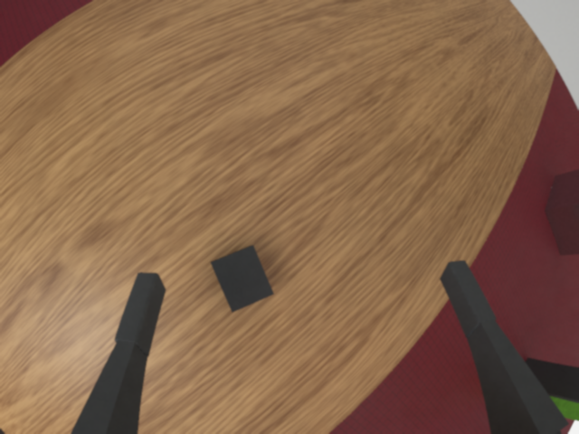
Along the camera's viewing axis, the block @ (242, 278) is 0.26 meters out.
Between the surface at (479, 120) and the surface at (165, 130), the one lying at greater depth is the surface at (479, 120).
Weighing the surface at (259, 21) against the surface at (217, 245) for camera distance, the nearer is the surface at (217, 245).
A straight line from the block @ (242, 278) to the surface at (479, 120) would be 0.47 meters long.
